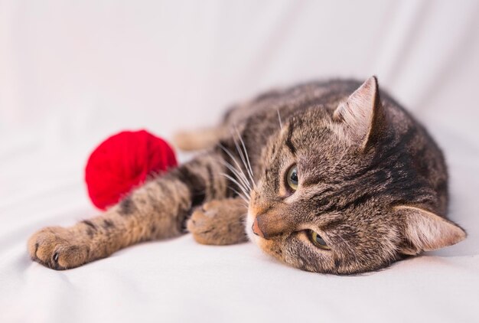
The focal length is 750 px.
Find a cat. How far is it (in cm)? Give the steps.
Position in the image: (288, 187)
Opposite edges: (30, 239), (444, 162)
Size in pixels = √((444 − 30)² + (239 − 162)²) = 421 px
Physical size ≈ 29.0 cm
Depth = focal length × physical size / size in pixels = 750 × 29.0 / 421 = 51.7 cm
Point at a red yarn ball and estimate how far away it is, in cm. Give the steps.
Position in the image: (125, 165)
Opposite edges: (88, 188), (164, 141)
Size in pixels = √((164 − 88)² + (188 − 141)²) = 89 px
Physical size ≈ 7.0 cm
Depth = focal length × physical size / size in pixels = 750 × 7.0 / 89 = 59.0 cm
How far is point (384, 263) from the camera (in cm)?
50.0
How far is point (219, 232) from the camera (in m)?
0.55
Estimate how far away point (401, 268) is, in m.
0.50
